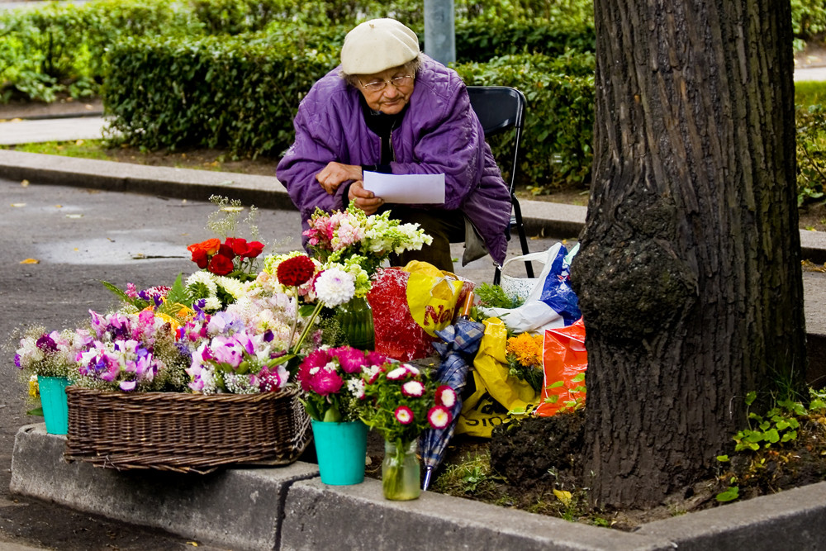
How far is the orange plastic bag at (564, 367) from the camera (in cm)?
788.7
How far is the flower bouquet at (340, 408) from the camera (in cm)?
678.1
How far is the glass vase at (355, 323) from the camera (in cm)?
828.9
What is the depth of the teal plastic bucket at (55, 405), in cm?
777.7
